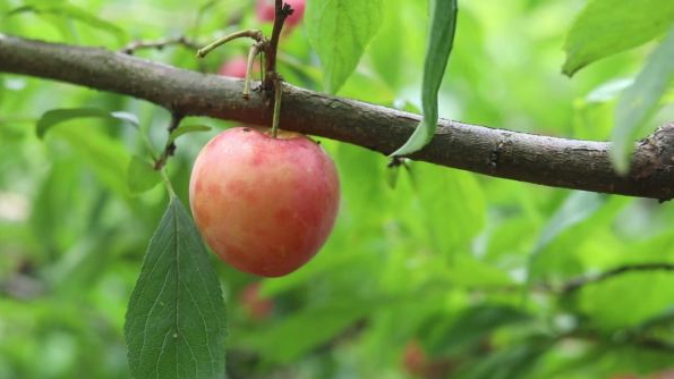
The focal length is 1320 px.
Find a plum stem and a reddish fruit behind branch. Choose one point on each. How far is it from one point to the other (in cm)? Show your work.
Plum stem: at (230, 38), depth: about 35.2 cm
Reddish fruit behind branch: at (264, 199), depth: about 34.8 cm
Difference in the image plane: about 4.4 cm
Depth difference = 35.2 - 34.8 = 0.4 cm
Total distance = sqrt(difference in the image plane^2 + depth difference^2) = sqrt(4.4^2 + 0.4^2) = 4.4 cm
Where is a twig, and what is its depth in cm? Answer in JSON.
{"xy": [160, 44], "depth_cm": 43.0}
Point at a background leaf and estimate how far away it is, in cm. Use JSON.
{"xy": [79, 112], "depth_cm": 40.7}
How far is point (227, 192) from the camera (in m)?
0.350
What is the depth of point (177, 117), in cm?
38.1
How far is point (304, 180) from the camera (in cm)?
35.1
